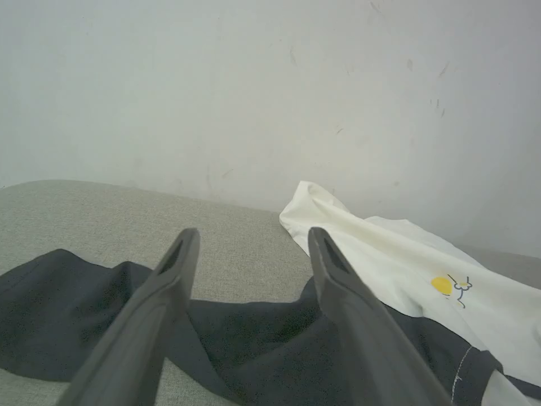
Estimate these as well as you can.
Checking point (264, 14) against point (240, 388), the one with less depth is point (240, 388).
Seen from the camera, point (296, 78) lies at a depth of 50 cm.
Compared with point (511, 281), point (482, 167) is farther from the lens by 27 cm.
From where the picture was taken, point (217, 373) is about 18 cm away.
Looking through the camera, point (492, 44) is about 47 cm away.
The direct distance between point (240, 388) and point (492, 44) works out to 64 cm.
